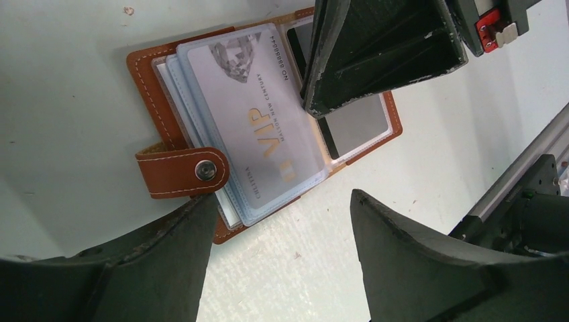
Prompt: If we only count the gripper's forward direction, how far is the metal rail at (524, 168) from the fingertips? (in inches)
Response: It's 4.9 in.

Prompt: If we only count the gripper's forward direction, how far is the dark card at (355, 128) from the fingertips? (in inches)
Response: It's 2.4 in.

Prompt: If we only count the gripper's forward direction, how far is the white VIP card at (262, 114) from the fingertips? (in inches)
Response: It's 1.5 in.

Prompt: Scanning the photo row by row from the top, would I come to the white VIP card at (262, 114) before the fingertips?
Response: Yep.

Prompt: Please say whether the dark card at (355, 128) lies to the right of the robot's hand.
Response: yep

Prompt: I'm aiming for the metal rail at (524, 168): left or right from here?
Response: The metal rail at (524, 168)? right.

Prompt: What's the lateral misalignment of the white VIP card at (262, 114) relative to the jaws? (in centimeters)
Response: About 1.1 cm to the left, I think.

